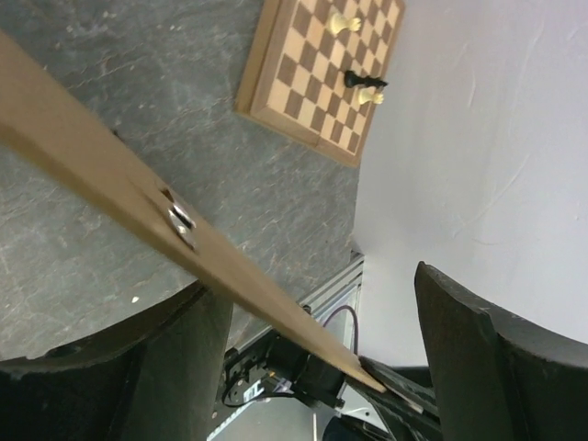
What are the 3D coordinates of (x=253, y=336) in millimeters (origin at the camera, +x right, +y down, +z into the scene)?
(-61, 177, 614)

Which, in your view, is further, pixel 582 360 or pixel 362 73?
pixel 362 73

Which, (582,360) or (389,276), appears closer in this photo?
(582,360)

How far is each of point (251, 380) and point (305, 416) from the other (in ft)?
1.01

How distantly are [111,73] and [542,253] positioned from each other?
66.6 cm

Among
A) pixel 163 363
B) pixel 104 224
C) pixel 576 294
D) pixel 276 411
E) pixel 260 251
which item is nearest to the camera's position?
pixel 163 363

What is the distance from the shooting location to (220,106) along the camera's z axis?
439 millimetres

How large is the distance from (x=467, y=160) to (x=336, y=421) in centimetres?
70.4

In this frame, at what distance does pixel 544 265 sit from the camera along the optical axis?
63.9cm

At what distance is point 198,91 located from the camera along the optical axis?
412mm

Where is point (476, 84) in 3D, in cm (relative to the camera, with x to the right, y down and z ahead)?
(29.7, -22.2, 62.2)

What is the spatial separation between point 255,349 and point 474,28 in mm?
604

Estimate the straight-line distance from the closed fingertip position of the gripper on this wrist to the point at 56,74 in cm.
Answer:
27.1

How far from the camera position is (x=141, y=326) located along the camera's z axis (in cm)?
9.1

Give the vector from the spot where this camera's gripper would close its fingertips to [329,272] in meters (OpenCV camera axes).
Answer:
(0.058, 0.081, 0.613)

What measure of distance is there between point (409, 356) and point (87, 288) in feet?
2.34

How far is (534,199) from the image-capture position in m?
0.62

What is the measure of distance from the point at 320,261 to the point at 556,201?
405 millimetres

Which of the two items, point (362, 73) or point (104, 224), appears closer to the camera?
point (104, 224)

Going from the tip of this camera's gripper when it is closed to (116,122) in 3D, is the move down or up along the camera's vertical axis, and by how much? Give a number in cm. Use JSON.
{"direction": "up", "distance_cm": 10.2}

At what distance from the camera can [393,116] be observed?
2.382ft

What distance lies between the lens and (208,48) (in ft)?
1.33

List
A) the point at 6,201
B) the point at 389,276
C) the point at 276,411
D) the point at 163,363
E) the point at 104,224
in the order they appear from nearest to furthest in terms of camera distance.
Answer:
the point at 163,363 → the point at 6,201 → the point at 104,224 → the point at 276,411 → the point at 389,276

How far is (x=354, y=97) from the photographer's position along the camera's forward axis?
604 millimetres

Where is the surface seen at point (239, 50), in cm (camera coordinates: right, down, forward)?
(-5.8, -18.4, 43.9)

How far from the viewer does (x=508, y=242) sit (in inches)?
26.19

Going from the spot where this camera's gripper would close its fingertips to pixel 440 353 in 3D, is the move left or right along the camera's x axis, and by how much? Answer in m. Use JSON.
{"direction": "right", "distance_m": 0.031}
